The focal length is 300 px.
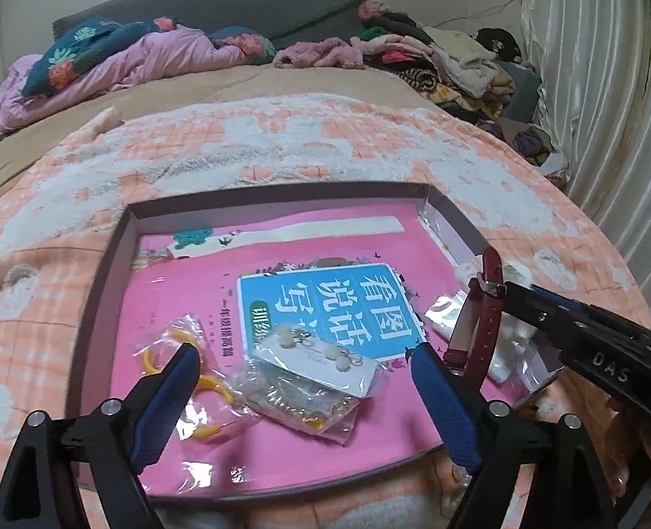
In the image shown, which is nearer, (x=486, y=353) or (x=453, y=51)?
(x=486, y=353)

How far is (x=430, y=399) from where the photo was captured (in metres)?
0.093

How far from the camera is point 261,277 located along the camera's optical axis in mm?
216

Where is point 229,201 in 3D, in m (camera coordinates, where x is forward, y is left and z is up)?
(0.251, 0.085, 0.057)

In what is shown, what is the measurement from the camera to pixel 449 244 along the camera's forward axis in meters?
0.276

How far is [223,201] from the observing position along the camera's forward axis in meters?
0.249

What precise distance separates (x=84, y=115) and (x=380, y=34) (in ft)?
4.924

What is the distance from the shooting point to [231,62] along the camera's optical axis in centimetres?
106.0

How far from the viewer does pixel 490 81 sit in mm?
1219

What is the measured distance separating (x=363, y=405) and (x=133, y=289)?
0.188 metres

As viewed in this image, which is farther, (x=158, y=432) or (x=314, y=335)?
(x=314, y=335)

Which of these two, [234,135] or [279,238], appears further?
[234,135]

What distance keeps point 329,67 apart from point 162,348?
1370 mm

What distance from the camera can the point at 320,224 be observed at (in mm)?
274

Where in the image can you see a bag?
[156,363]

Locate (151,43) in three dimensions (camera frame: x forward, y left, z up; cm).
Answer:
(84.4, 72.9, 97.6)

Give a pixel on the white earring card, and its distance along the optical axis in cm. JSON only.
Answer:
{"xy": [319, 361], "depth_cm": 15.3}

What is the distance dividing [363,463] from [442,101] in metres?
1.695

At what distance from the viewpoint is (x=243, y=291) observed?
0.673 ft

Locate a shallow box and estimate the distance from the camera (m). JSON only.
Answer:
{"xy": [103, 301], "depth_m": 0.159}

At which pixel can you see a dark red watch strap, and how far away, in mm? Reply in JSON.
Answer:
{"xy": [486, 320], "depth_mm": 143}
